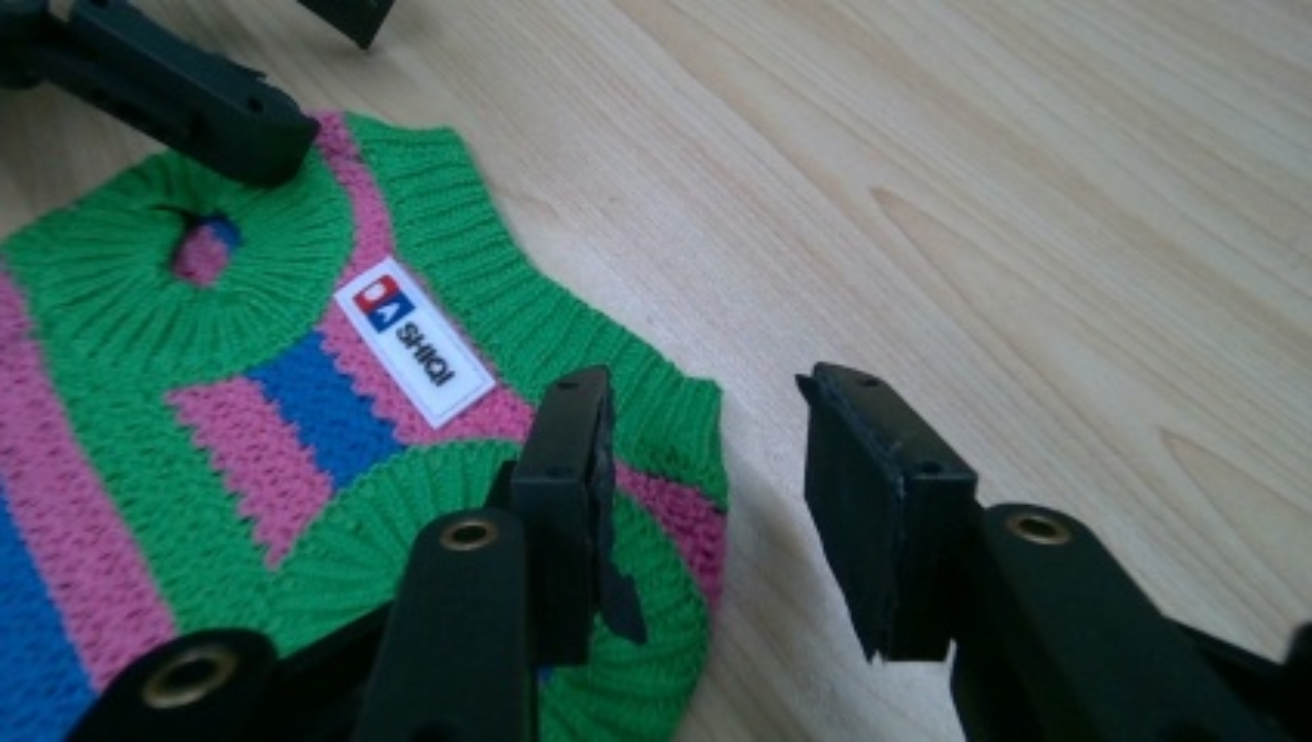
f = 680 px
The estimated width of the white label at x=425, y=357 is 14 mm.
